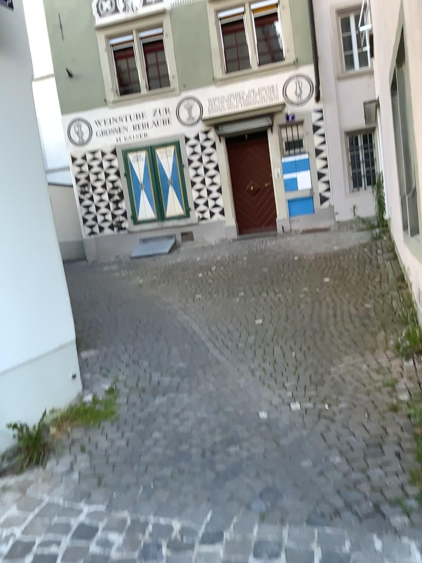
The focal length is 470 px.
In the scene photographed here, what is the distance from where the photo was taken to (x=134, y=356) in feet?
12.6

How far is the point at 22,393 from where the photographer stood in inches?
102

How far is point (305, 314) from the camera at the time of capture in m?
4.57

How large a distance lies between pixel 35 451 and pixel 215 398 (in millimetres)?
1091

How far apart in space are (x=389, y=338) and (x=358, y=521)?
226 centimetres

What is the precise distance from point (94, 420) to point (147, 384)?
58cm

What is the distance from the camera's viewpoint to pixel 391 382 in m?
2.86

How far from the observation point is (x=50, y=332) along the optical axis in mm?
2848

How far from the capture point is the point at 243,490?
202 cm

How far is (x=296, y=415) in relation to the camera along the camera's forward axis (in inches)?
101

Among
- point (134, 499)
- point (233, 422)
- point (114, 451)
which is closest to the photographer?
point (134, 499)

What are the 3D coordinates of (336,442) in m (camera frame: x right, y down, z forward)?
(0.61, 0.81, 2.28)

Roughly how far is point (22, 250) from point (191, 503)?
1.66m

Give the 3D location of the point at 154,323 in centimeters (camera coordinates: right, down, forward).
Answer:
(-55, 47, 460)

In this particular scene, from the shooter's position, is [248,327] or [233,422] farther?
[248,327]

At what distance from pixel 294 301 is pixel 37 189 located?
2.92m

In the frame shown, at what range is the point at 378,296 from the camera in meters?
4.26

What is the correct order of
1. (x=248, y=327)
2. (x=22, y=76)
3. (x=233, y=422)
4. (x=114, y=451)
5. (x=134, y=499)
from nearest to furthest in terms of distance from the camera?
(x=134, y=499), (x=114, y=451), (x=233, y=422), (x=22, y=76), (x=248, y=327)

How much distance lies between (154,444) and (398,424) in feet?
4.08

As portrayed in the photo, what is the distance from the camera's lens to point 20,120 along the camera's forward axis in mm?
2771

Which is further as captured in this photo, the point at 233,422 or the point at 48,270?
the point at 48,270

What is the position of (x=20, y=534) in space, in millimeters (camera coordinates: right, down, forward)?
(-743, 1011, 1828)

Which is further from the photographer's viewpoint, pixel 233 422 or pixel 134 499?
pixel 233 422
